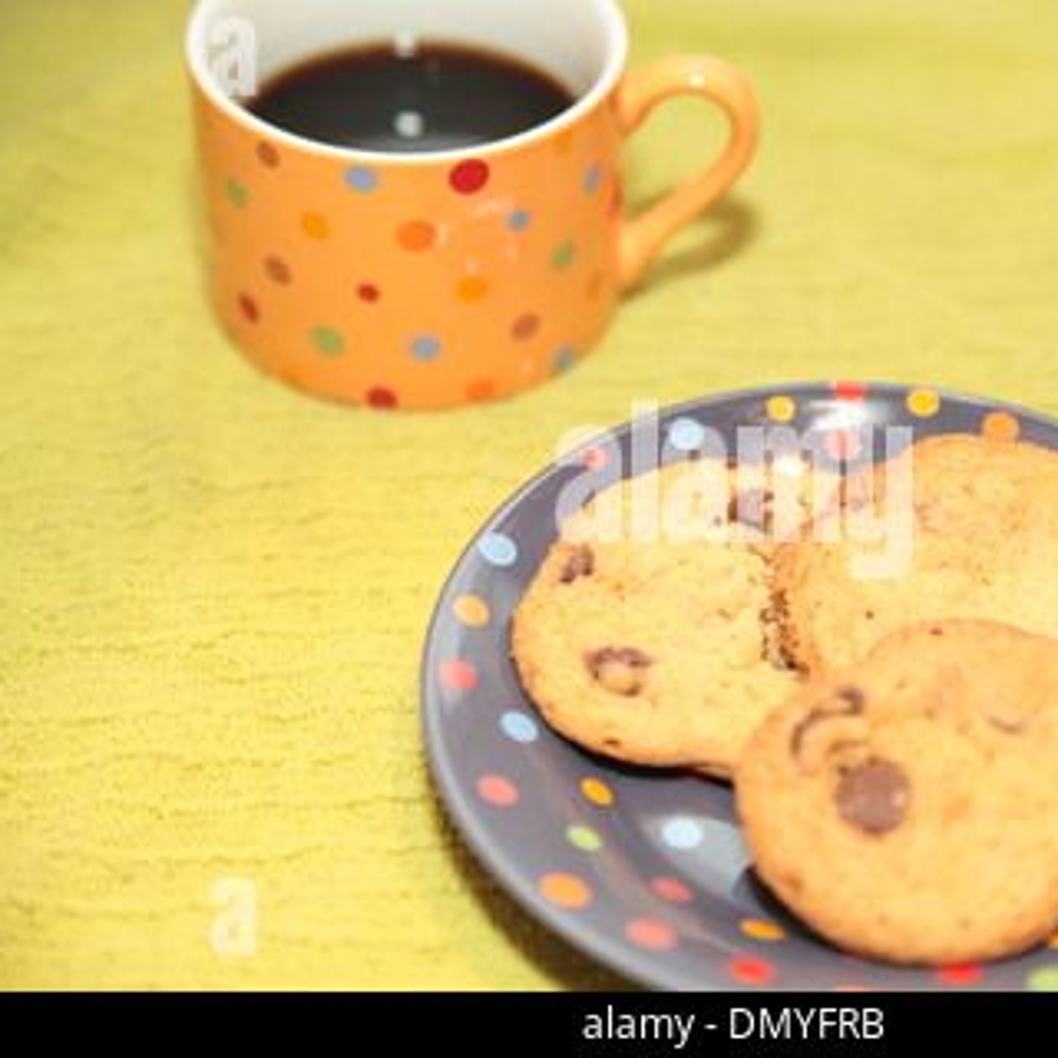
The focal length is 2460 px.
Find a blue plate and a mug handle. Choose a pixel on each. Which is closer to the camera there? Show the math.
Blue plate: at (689, 834), depth ≈ 43.6 cm
Mug handle: at (702, 180), depth ≈ 54.6 cm
Depths: 43.6 < 54.6
Closer: blue plate
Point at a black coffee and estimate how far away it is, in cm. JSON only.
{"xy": [411, 97], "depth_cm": 53.0}
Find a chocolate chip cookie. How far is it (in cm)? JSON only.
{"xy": [950, 791], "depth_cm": 40.7}
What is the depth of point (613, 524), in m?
0.459
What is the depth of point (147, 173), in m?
0.593
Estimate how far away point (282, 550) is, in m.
0.503
